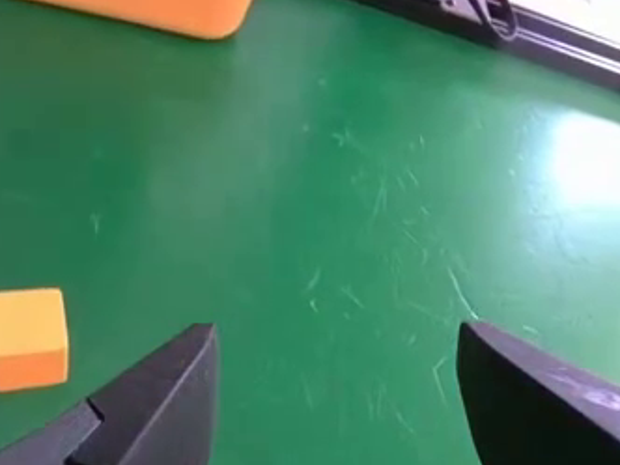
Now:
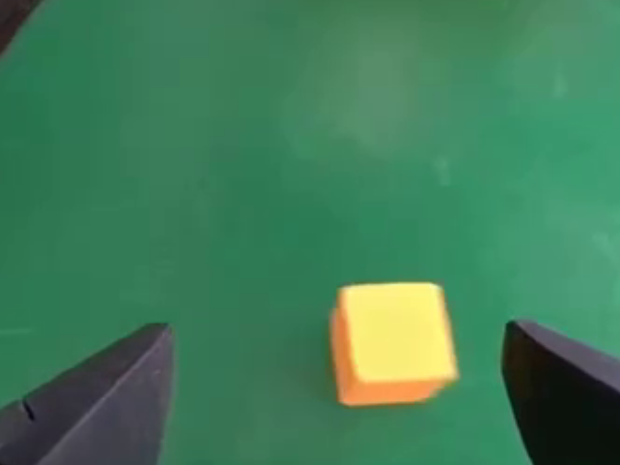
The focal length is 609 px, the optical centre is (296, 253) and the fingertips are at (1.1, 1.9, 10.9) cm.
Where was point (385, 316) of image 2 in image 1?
[20, 312]
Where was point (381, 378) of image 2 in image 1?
[14, 354]
